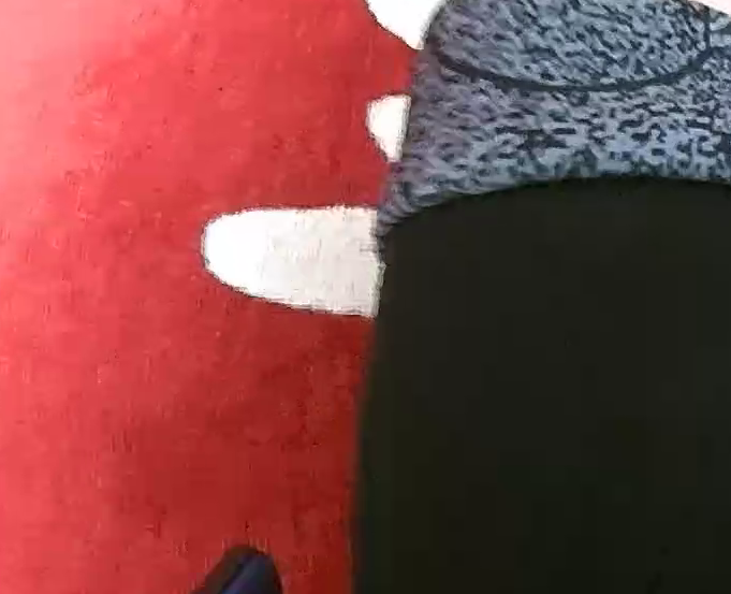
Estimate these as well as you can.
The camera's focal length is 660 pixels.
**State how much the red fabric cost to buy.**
Can't tell from the photo

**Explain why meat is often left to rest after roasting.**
Resting lets the juices settle so the meat stays moist when it is cut.

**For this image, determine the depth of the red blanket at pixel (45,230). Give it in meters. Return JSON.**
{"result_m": 0.173}

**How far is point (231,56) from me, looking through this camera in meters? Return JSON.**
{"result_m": 0.182}

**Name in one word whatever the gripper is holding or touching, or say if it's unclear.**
Unclear

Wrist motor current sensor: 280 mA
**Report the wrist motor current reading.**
The wrist motor current is 280 mA.

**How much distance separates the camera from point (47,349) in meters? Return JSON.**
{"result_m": 0.164}

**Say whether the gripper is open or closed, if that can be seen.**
Can't tell from this view

